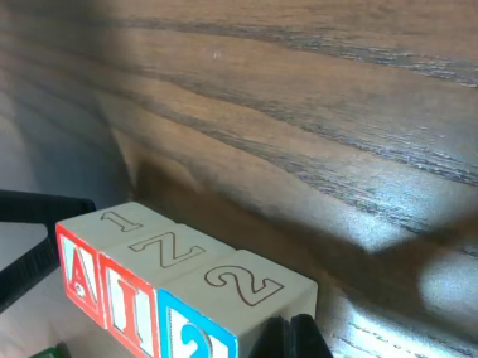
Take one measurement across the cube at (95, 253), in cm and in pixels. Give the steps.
Actual span ~ 3.8 cm
Opposite edges: (68, 296), (128, 203)
Apparent span = sqrt((128 - 68)**2 + (296 - 203)**2) = 111 px
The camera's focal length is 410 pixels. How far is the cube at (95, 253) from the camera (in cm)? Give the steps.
Depth = focal length * actual span / apparent span = 410 * 3.8 / 111 = 14.0 cm
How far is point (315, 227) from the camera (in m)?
0.105
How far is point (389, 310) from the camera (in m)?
0.096
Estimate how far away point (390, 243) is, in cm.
9.2
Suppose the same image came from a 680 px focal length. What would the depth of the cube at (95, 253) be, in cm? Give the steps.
Depth = focal length * actual span / apparent span = 680 * 3.8 / 111 = 23.3 cm
